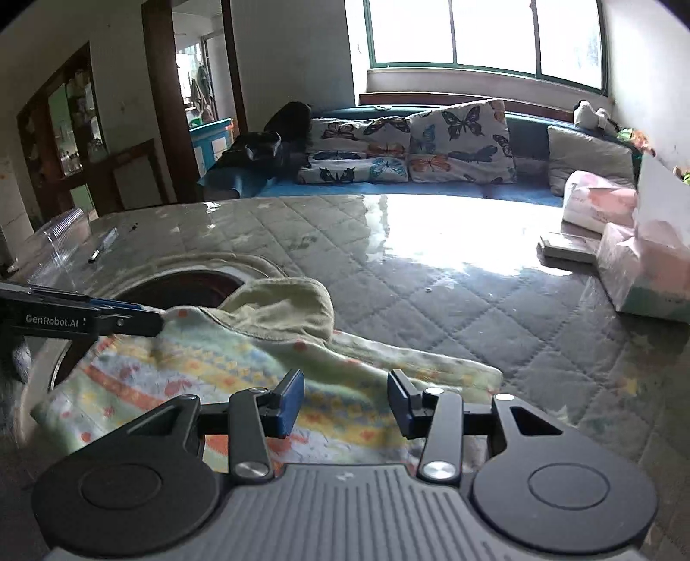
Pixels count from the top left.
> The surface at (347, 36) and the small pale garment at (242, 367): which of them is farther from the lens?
The surface at (347, 36).
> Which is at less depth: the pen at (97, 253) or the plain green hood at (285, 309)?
The plain green hood.
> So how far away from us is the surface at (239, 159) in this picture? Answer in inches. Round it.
Approximately 53 in.
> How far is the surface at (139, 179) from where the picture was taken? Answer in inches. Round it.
Approximately 91 in.
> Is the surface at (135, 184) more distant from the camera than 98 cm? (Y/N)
Y.
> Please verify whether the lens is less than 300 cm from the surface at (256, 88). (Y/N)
Y.
